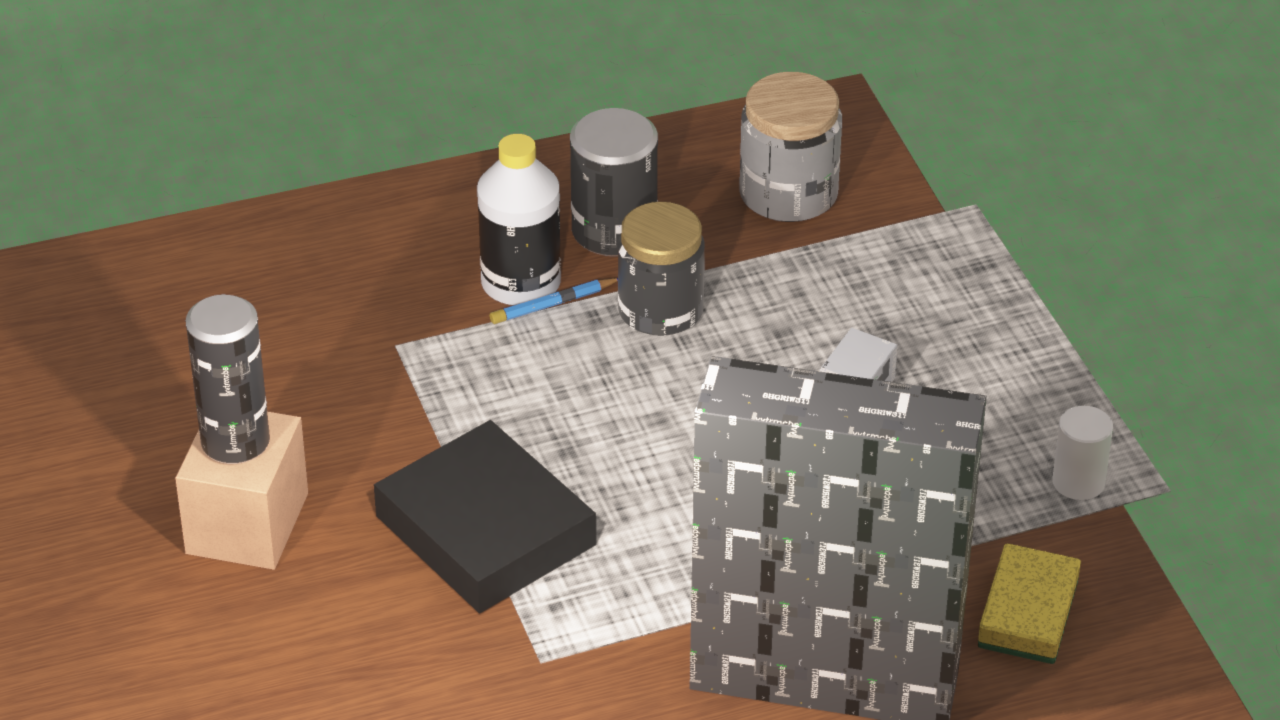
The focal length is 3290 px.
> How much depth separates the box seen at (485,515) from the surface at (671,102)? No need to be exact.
179 cm.
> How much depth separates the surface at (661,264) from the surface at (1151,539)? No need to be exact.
106 cm.
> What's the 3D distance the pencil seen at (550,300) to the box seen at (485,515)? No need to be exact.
28 cm.
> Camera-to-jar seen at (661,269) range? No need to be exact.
269 cm.
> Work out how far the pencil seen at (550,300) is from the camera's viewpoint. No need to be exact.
277 cm.
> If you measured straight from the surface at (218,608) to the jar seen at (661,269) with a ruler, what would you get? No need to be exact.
46 cm.
